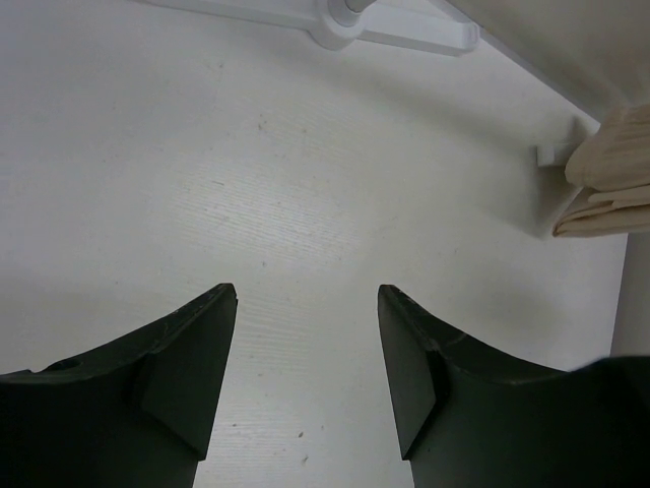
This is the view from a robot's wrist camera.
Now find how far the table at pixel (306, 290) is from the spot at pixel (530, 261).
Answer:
13.6 inches
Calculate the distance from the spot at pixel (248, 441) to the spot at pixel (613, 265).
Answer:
25.2 inches
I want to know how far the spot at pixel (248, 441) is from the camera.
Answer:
14.2 inches
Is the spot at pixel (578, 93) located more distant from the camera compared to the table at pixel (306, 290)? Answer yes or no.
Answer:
yes
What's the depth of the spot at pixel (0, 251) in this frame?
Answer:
10.7 inches
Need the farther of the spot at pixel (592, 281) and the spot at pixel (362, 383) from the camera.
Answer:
the spot at pixel (592, 281)
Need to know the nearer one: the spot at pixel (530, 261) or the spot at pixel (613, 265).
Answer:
the spot at pixel (530, 261)
